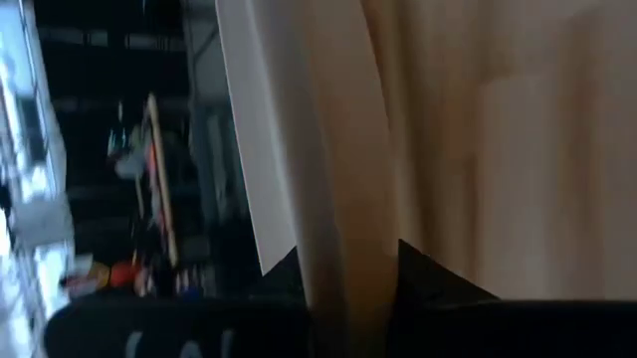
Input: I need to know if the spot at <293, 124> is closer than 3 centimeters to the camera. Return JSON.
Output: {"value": false}
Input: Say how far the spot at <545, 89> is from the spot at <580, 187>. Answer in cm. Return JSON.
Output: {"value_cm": 6.3}
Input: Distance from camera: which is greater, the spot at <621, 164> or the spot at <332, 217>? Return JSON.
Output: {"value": "spot at <621, 164>"}
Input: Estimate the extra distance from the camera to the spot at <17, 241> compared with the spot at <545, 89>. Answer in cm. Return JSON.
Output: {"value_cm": 221.4}
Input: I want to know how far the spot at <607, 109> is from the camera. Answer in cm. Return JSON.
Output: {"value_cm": 17.5}
